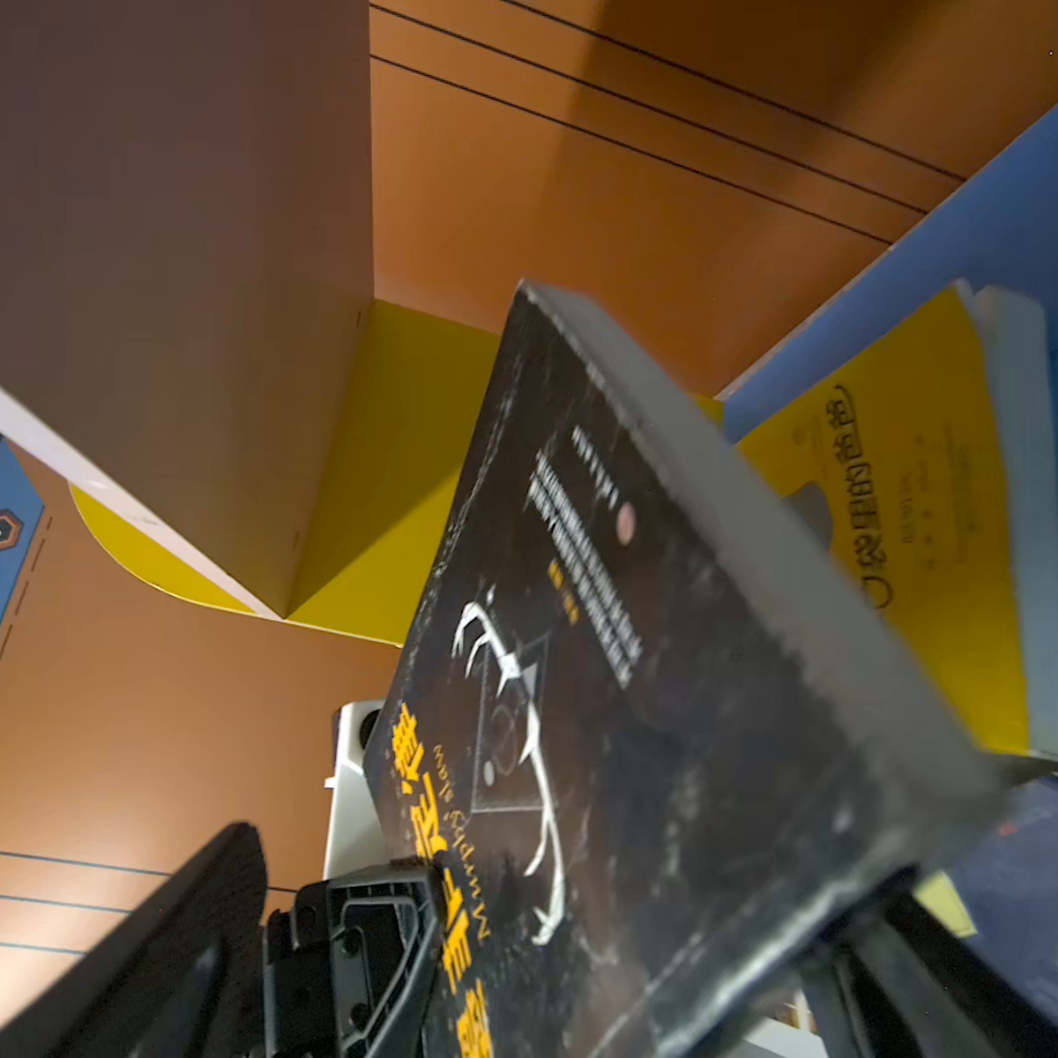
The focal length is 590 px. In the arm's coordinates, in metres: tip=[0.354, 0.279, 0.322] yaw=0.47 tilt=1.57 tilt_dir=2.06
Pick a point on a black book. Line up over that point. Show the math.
Black book: at (672, 758)
Spot straight below the gripper: (648, 876)
Error right in the picture ≈ 0.018 m
Error up in the picture ≈ 0.007 m
Picture right, in the arm's axes = (cos(yaw), sin(yaw)) = (cos(0.47), sin(0.47)) = (0.892, 0.453)
Picture up, in the arm's axes = (-sin(yaw), cos(yaw)) = (-0.453, 0.892)
Move = error right · picture right + error up · picture up = 0.018 · (0.892, 0.453) + 0.007 · (-0.453, 0.892) = (0.013, 0.014) m
Goal = tip + move = (0.354, 0.279) + (0.013, 0.014) = (0.367, 0.293) m
Length of the move = √(0.013² + 0.014²) = 0.019 m
Lined up already (within 0.02 m)? 0.019 < 0.02, so yes
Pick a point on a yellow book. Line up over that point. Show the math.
Yellow book: at (907, 457)
Spot straight below the gripper: (648, 876)
Error right in the picture ≈ 0.044 m
Error up in the picture ≈ 0.144 m
Picture right, in the arm's axes = (cos(yaw), sin(yaw)) = (cos(0.47), sin(0.47)) = (0.892, 0.453)
Picture up, in the arm's axes = (-sin(yaw), cos(yaw)) = (-0.453, 0.892)
Move = error right · picture right + error up · picture up = 0.044 · (0.892, 0.453) + 0.144 · (-0.453, 0.892) = (-0.026, 0.148) m
Goal = tip + move = (0.354, 0.279) + (-0.026, 0.148) = (0.328, 0.427) m
Length of the move = √((-0.026)² + 0.148²) = 0.150 m
Lined up already (within 0.02 m)? 0.150 ≥ 0.02, so no
